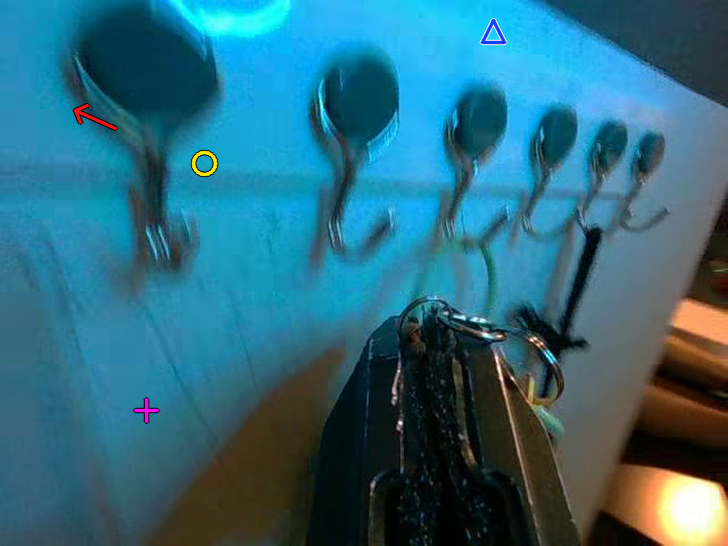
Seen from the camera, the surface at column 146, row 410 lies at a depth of 3.5 inches.
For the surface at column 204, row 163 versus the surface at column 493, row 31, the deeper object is the surface at column 493, row 31.
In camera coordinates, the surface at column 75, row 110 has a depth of 2.6 inches.
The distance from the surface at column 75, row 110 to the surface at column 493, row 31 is 3.9 inches.
